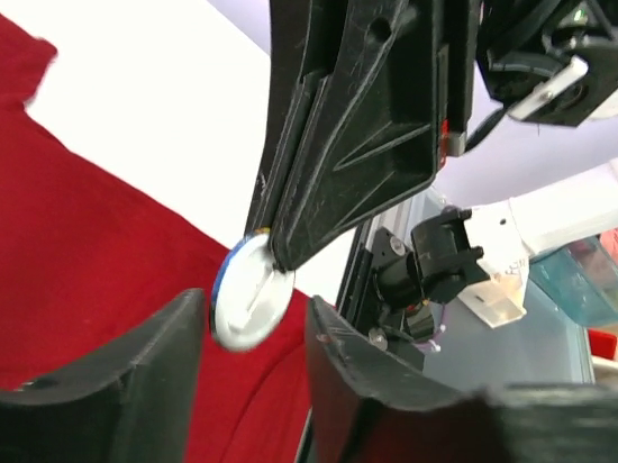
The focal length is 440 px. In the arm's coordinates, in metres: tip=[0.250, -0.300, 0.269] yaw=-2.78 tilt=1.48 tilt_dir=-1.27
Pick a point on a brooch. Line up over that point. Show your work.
Brooch: pixel (245, 298)
Going straight down, the gripper lands at: (252, 303)
Offset right in the picture ≈ -0.006 m
Offset up in the picture ≈ -0.003 m
Picture right, in the arm's axes = (cos(yaw), sin(yaw)) = (cos(-2.78), sin(-2.78)) = (-0.935, -0.354)
Picture up, in the arm's axes = (-sin(yaw), cos(yaw)) = (0.354, -0.935)
Move = offset right × picture right + offset up × picture up = -0.006 × (-0.935, -0.354) + (-0.003) × (0.354, -0.935) = (0.005, 0.005) m
Target = tip + move = (0.250, -0.300) + (0.005, 0.005) = (0.255, -0.295) m
Distance to move = √(0.005² + 0.005²) = 0.007 m
Lined up to begin with (within 0.02 m)? 0.007 < 0.02, so yes
